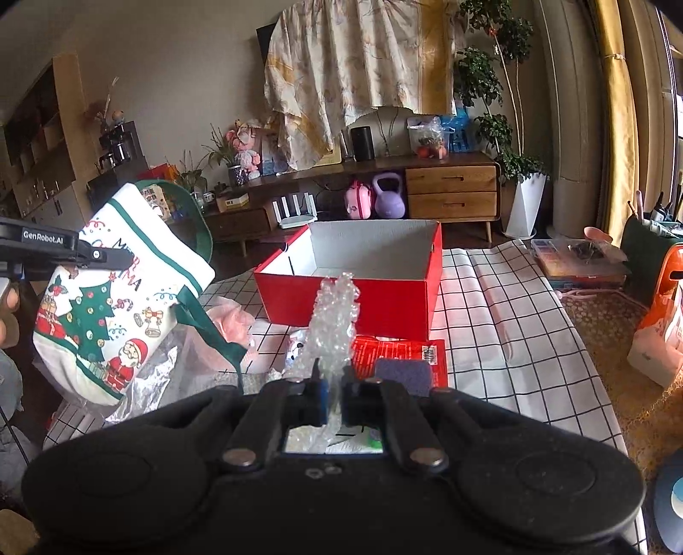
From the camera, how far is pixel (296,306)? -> 20.1 in.
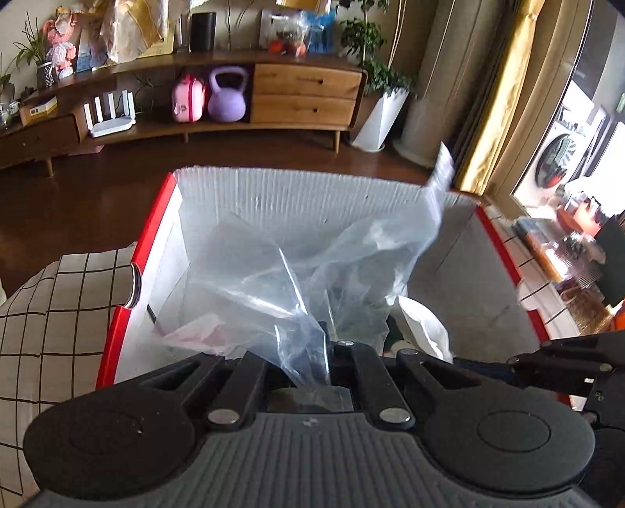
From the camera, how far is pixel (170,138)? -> 52.2 in.
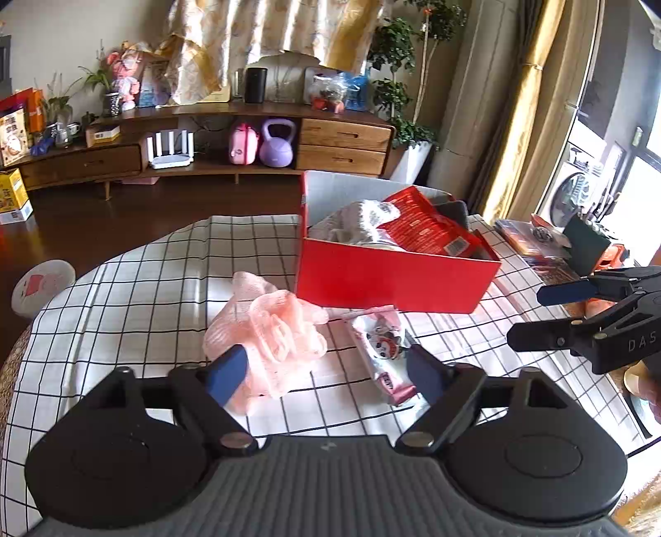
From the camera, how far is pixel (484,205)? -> 65.1 in.
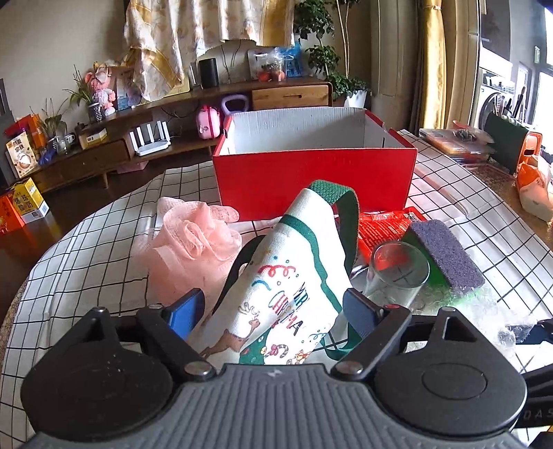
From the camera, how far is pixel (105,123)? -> 50.7 in.
